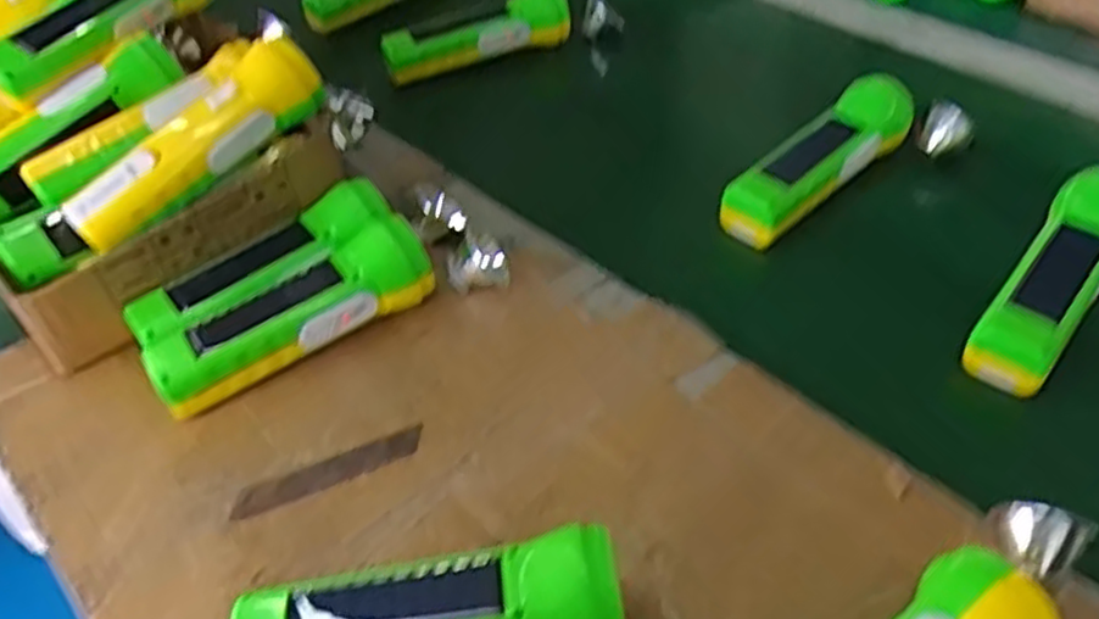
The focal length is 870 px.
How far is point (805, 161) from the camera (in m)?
0.590
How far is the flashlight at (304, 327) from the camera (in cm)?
51.3
